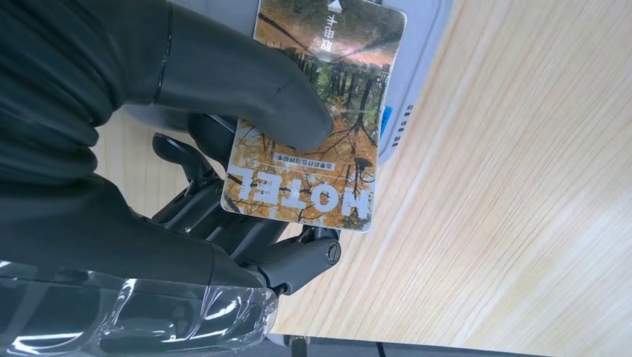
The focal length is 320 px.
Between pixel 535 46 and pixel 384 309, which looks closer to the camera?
pixel 535 46

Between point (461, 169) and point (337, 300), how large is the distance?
0.122 m

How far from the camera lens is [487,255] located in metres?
0.216

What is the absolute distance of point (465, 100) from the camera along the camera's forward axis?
0.160m

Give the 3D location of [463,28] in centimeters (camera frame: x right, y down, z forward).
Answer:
(6.7, -7.0, 14.3)

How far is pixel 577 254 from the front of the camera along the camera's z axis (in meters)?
0.221

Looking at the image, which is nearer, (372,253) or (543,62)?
(543,62)

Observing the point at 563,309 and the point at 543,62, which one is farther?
the point at 563,309

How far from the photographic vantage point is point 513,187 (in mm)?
189

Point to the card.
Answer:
(345, 152)

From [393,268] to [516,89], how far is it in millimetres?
128

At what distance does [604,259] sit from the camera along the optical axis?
22.5 centimetres

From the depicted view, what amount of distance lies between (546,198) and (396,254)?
0.098 metres

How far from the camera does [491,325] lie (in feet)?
0.832

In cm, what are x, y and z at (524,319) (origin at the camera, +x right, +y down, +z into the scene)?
(16.7, 10.9, 25.3)

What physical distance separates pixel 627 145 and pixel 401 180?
130 millimetres

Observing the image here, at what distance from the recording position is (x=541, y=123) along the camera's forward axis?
0.556ft

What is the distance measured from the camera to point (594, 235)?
0.698 ft
